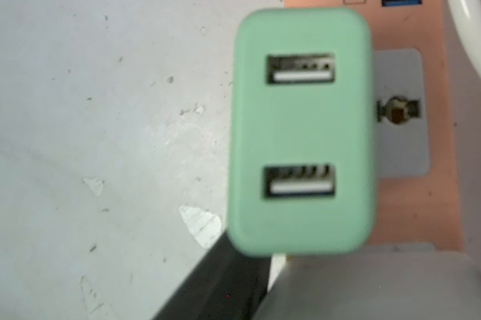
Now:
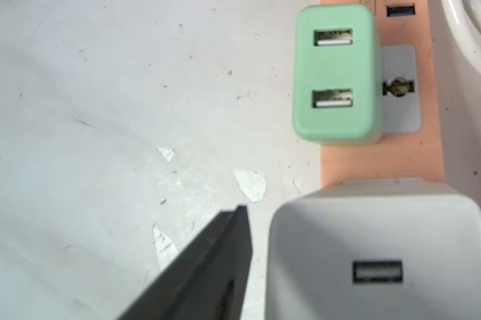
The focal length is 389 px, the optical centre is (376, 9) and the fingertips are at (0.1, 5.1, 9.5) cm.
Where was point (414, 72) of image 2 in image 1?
[420, 88]
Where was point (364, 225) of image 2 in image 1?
out of view
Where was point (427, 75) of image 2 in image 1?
[438, 92]
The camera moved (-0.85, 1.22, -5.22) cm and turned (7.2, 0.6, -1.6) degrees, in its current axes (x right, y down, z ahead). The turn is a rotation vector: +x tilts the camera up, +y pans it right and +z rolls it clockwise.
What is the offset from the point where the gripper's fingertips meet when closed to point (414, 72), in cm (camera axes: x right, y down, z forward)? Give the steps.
Same point in image 1: (420, 88)
Lens distortion: small
Without the rotation = (420, 88) rotated by (-7.2, -0.6, 1.6) degrees = (414, 142)
Disparity in y = 142 - 72 = 70 px
Pixels from centre = 142 - 9 = 133 px
Depth = (focal length * move down - pixels from centre * move ahead) / disparity = (389 * 1.22 - 133 * (-5.22)) / 70 = (474.58 - (-694.26)) / 70 = 1168.84 / 70 = 16.7 cm
Right of the camera: about 1.6 cm
Down from the camera: about 2.5 cm
From the fingertips = (right, down, depth) - fingertips = (1.6, 2.5, 16.7) - (0.1, 5.1, 9.5) = (1.5, -2.6, 7.2) cm
Between the fingers? no
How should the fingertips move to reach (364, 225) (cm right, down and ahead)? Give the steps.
Same point in image 1: out of view, so can't triangulate
Depth by eye: about 9.1 cm
Right of the camera: about -0.3 cm
Down from the camera: about 4.8 cm
From the fingertips = (right, down, depth) - fingertips = (-0.3, 4.8, 9.1) - (0.1, 5.1, 9.5) = (-0.4, -0.3, -0.4) cm
Between the fingers? yes
